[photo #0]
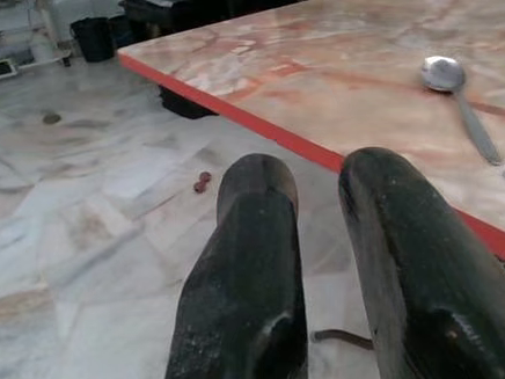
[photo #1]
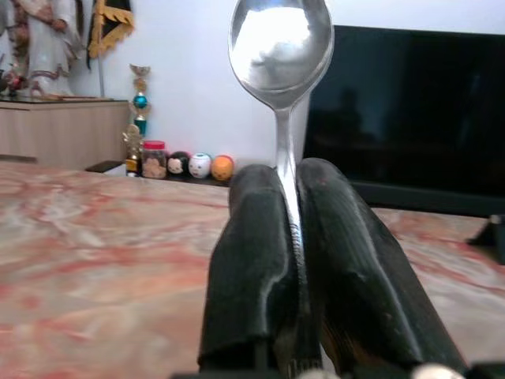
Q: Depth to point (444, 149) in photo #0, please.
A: 13 inches, roughly.
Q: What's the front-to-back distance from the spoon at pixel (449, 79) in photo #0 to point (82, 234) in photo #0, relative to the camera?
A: Estimated 46 inches.
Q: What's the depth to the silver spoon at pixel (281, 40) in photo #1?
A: About 5 inches.
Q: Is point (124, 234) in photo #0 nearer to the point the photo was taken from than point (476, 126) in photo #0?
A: No.
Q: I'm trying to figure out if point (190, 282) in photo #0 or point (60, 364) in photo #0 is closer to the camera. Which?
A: Pretty sure it's point (190, 282) in photo #0.
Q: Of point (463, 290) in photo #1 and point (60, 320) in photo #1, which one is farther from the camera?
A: Probably point (463, 290) in photo #1.
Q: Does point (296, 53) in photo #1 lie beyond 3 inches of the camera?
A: Yes.
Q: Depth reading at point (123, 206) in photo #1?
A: The depth is 25 inches.
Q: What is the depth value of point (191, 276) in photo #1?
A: It's 16 inches away.
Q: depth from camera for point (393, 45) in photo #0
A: Roughly 22 inches from the viewpoint.
